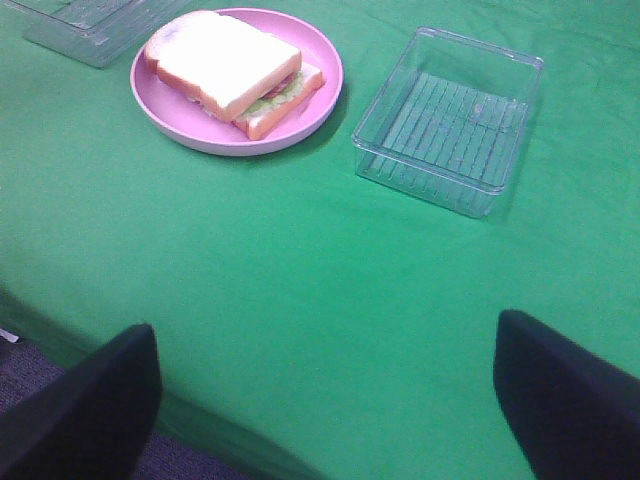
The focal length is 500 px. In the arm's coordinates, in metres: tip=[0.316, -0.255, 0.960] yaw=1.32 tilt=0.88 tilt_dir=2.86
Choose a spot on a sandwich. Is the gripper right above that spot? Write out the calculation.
Sandwich: pixel (225, 65)
Where the gripper would land: (299, 450)
Offset right in the image ≈ -0.075 m
Offset up in the image ≈ 0.343 m
Image right, in the arm's axes = (cos(yaw), sin(yaw)) = (cos(1.32), sin(1.32)) = (0.248, 0.969)
Image up, in the arm's axes = (-sin(yaw), cos(yaw)) = (-0.969, 0.248)
Move = offset right · image right + offset up · image up = -0.075 · (0.248, 0.969) + 0.343 · (-0.969, 0.248) = (-0.351, 0.012) m
Goal = tip + move = (0.316, -0.255) + (-0.351, 0.012) = (-0.035, -0.243) m
Length of the move = √((-0.351)² + 0.012²) = 0.351 m
Lined up (within 0.02 m)? 0.351 ≥ 0.02, so no
